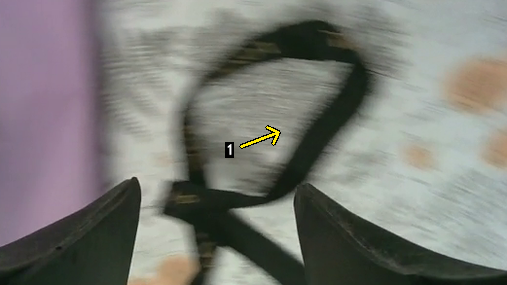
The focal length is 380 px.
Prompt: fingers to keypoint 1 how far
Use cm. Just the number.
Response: 11.7

